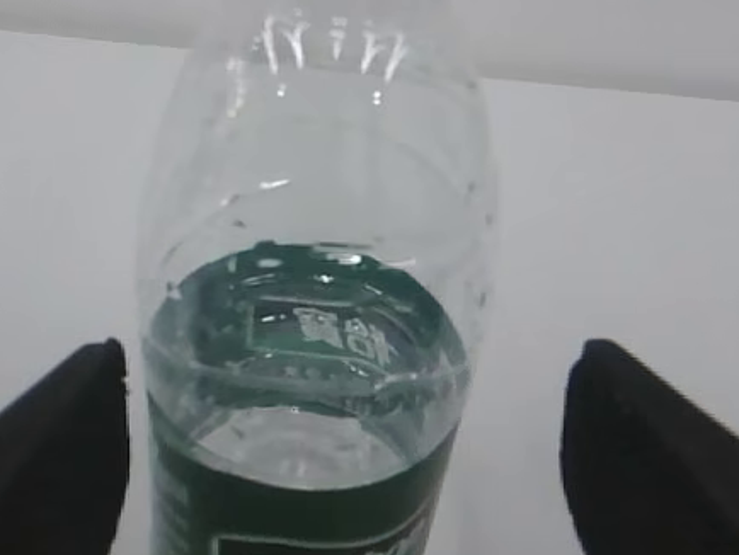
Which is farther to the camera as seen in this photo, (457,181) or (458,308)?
(457,181)

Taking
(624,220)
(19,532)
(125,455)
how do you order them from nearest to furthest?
1. (19,532)
2. (125,455)
3. (624,220)

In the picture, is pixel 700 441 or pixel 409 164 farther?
pixel 409 164

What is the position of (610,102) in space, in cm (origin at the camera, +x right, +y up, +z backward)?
(11.8, 8.5, -40.6)

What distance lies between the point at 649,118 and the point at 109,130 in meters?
0.25

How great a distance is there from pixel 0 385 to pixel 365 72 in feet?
0.78

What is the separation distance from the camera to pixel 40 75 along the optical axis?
1.232ft

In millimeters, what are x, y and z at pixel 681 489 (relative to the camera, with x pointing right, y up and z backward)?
(31, -21, -87)

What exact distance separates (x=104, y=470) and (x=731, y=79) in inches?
16.56

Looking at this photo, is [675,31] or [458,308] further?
[675,31]

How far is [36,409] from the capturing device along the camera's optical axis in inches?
3.81

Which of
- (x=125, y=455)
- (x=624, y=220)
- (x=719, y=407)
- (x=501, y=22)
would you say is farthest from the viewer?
(x=501, y=22)

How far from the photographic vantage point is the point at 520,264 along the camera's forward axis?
0.998 ft

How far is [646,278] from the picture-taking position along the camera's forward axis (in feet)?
1.00

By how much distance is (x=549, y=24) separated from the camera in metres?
0.42

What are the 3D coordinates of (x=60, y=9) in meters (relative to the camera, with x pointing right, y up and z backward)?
(-0.159, 0.138, -0.417)

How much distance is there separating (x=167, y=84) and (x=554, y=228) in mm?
189

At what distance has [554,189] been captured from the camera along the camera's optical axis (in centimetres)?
34.4

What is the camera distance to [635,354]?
27.5 centimetres

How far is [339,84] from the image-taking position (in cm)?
39.6

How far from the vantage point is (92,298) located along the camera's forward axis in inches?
10.66

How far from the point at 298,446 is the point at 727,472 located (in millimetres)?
66

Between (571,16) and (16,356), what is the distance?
12.13 inches
